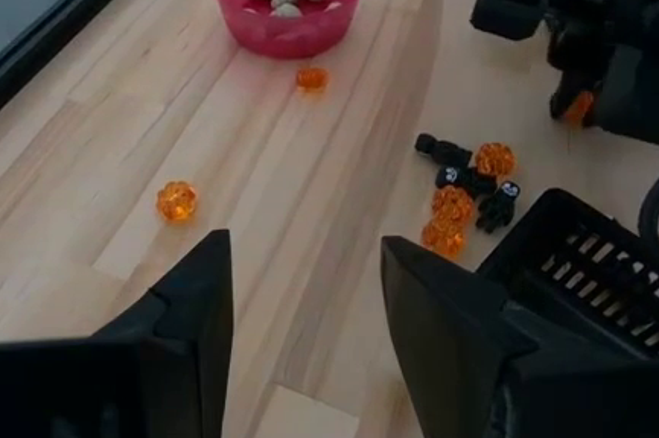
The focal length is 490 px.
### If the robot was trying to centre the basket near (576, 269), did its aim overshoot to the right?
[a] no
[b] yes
[a] no

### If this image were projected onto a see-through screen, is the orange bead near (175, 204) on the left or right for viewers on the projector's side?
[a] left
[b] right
[a] left

